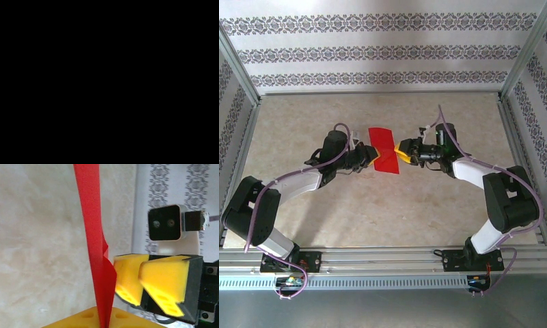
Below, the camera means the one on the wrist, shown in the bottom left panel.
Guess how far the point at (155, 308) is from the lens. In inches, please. Close to 7.5 in.
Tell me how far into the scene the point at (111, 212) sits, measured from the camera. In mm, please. 463 mm from the camera.
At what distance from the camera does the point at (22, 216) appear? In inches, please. It's about 8.3 in away.
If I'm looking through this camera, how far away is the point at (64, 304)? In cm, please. 29.7 cm.
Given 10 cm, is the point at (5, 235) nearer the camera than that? no
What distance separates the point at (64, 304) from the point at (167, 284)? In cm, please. My estimate is 22.0 cm.
